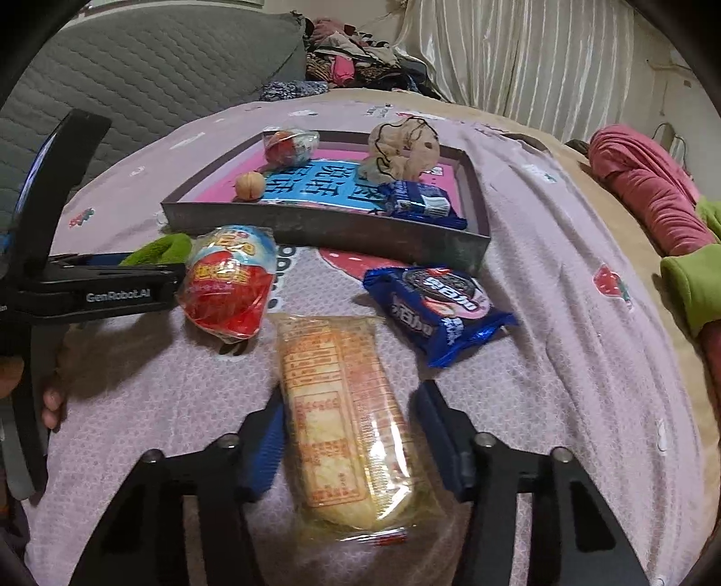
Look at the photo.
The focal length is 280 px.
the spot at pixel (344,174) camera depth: 294 mm.
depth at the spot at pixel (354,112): 531 mm.
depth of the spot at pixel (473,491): 60 mm.
